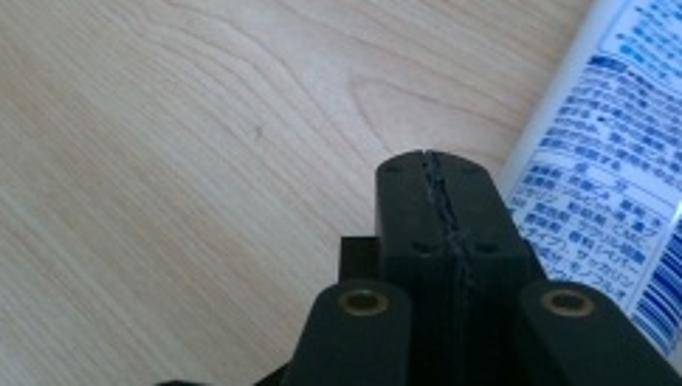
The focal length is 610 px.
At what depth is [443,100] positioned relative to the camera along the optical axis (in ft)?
0.475

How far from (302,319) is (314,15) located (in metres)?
0.076

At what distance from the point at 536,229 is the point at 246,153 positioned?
0.231 ft

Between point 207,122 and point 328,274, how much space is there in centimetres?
4.9

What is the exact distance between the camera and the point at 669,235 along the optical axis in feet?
0.385

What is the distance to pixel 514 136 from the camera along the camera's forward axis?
14.0cm

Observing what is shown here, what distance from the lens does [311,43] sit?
154 millimetres

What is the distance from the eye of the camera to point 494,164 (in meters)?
0.139

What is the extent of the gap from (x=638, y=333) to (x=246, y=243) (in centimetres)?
9.6

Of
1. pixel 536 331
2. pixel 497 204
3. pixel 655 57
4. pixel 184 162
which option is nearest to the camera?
pixel 536 331

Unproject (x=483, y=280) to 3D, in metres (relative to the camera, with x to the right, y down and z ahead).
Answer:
(0.018, 0.011, 0.078)

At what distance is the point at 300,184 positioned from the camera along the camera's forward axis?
14.5 centimetres

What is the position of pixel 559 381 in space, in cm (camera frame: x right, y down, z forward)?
(2.2, 1.9, 6.0)

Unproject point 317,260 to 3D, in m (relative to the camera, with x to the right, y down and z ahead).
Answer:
(-0.005, 0.015, 0.140)

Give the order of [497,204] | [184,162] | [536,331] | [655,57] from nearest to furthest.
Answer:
[536,331] < [497,204] < [655,57] < [184,162]

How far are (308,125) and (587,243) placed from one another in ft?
0.226

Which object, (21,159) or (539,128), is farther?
(21,159)

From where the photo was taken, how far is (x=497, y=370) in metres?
0.080

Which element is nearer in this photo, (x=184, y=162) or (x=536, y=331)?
(x=536, y=331)

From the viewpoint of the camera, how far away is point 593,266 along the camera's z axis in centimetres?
11.9

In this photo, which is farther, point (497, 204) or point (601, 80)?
point (601, 80)

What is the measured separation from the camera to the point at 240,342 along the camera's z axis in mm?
138

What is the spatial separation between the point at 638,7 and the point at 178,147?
0.372 feet
